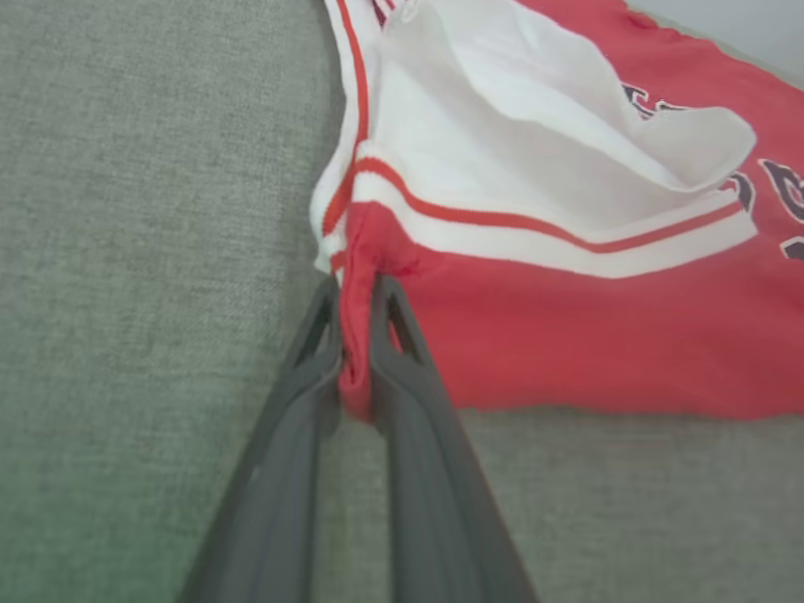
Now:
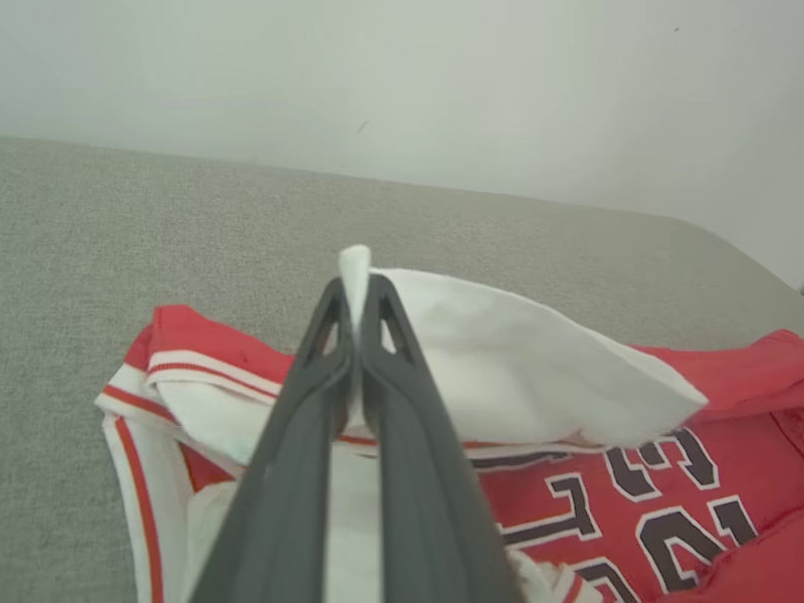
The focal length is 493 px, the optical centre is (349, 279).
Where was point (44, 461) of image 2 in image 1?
[208, 94]
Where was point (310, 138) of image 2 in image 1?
out of view
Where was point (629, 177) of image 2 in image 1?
out of view
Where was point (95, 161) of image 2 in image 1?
out of view
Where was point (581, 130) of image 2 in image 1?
out of view
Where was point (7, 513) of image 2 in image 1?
[169, 127]
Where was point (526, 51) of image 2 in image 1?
out of view
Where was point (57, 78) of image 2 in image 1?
out of view
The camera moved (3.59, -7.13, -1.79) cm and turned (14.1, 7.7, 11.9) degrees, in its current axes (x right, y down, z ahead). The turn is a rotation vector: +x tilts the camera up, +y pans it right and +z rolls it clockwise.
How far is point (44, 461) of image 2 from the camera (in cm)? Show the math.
Match in image 1: (208, 94)
Lens distortion: small
Corrected for the turn = (208, 94) rotated by (-14.1, -7.7, -11.9) degrees = (119, 256)
Disparity in y = 256 − 461 = -205 px
Pixels from centre = 256 − 279 = -23 px
Depth = (focal length × move down − pixels from centre × move ahead) / disparity = (493 × (-7.13) − (-23) × (-1.79)) / (-205) = (-3515.09 − 41.17) / (-205) = -3556.26 / (-205) = 17.3 cm
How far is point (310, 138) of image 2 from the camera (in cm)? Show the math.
Match in image 1: out of view, so can't triangulate
Depth by eye ≈ 56.4 cm
